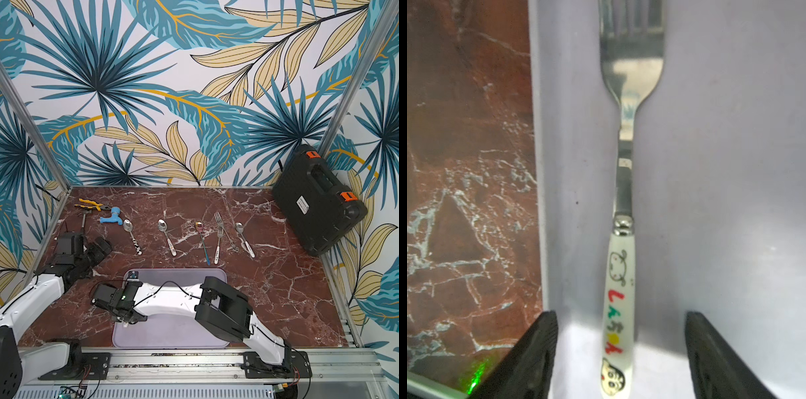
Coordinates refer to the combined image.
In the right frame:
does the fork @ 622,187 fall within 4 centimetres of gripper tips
No
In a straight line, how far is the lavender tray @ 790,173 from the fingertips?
3.3 inches
